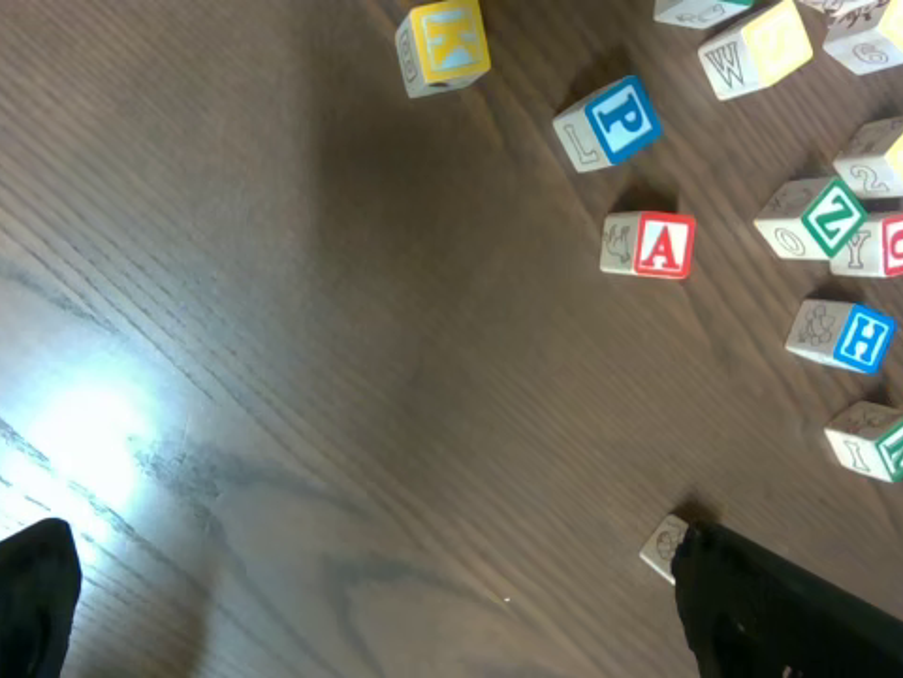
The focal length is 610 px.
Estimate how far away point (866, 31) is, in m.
0.293
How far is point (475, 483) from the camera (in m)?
0.319
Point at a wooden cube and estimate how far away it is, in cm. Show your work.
Pixel: (875, 434)
Edges: (868, 474), (887, 407)
Span in the image = √((887 - 868)² + (474 - 407)²) = 70 px
Real span ≈ 3.9 cm
Distance = focal length · real span / span in the image = 610 · 3.9 / 70 = 34.0 cm
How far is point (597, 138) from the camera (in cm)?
27.0
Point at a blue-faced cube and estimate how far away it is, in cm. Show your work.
Pixel: (606, 129)
Edges: (592, 95), (624, 159)
Span in the image = √((624 - 592)² + (159 - 95)²) = 72 px
Real span ≈ 3.2 cm
Distance = focal length · real span / span in the image = 610 · 3.2 / 72 = 27.1 cm
